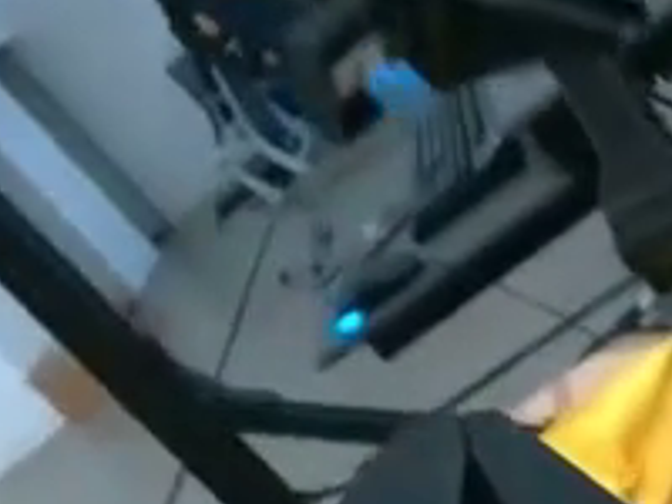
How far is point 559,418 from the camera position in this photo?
2.462 ft

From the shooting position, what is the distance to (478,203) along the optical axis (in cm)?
122.8

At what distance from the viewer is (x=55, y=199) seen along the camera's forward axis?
540.8cm

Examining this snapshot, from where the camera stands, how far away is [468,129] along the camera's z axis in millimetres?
1344

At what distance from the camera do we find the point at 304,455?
81.1 cm

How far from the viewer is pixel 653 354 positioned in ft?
2.322

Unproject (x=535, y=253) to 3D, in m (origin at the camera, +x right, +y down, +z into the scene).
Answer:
(0.214, 0.002, 1.158)

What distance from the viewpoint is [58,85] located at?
17.707 feet

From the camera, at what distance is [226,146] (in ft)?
18.060

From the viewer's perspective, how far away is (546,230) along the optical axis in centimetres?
115.0

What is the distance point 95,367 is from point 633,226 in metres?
0.368

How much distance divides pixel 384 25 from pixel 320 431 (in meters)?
0.400

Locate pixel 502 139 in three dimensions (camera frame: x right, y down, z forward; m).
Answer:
(0.191, -0.128, 1.239)

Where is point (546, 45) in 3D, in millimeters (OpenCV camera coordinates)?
(87, -86, 451)
